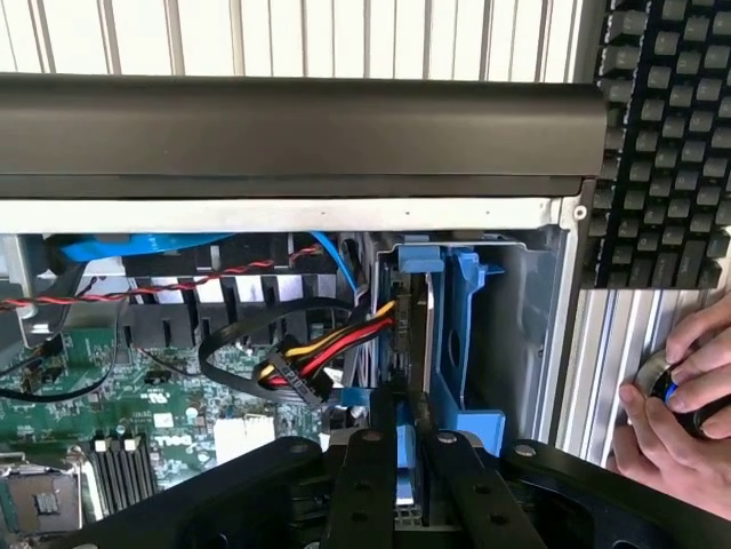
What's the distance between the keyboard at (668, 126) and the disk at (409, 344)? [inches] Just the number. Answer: 9.6
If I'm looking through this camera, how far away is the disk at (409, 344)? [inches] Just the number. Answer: 7.3
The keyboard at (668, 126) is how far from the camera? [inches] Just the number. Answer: 11.5
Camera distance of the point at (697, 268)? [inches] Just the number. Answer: 12.9
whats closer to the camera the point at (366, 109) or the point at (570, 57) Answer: point at (366, 109)
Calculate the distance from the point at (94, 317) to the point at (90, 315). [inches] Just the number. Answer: 0.1
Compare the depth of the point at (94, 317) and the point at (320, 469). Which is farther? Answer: point at (94, 317)
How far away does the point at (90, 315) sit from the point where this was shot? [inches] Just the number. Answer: 12.6
